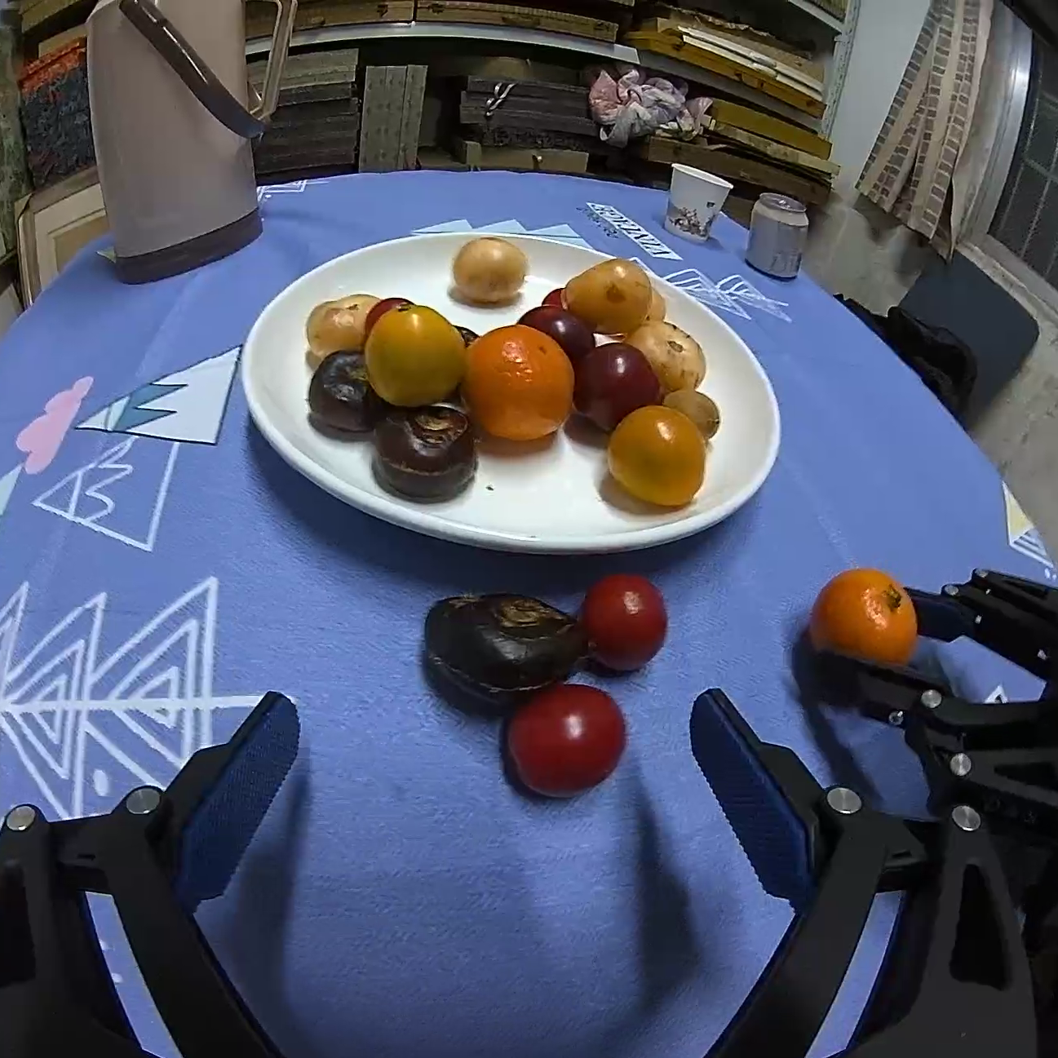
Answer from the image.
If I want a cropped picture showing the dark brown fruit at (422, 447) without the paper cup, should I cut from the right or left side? right
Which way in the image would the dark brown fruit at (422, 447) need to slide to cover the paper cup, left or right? right
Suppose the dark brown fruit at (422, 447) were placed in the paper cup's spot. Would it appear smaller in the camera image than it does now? yes
